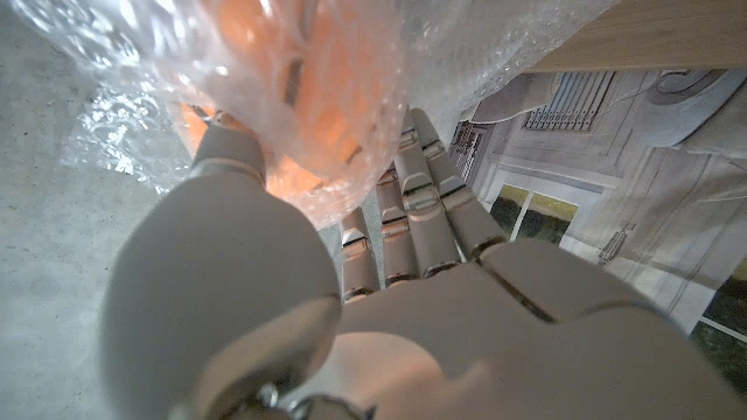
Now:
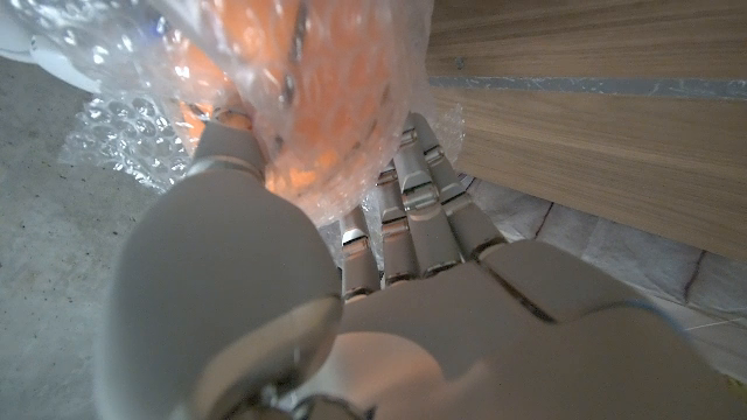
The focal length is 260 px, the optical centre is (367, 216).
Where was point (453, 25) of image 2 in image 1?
out of view
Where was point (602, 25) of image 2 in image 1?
out of view
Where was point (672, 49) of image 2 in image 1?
out of view
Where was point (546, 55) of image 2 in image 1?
out of view
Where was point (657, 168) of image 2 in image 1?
out of view
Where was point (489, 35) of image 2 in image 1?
out of view
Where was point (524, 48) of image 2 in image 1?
out of view
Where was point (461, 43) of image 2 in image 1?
out of view
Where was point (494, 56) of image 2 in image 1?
out of view
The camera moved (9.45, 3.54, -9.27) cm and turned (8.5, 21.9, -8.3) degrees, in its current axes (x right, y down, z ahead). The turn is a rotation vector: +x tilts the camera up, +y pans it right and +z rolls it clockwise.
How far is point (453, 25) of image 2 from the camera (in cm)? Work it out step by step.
Match in image 1: out of view, so can't triangulate
Depth by eye ≈ 29.0 cm
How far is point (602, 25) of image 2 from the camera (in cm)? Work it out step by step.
Match in image 1: out of view, so can't triangulate
Depth by eye ≈ 20.8 cm
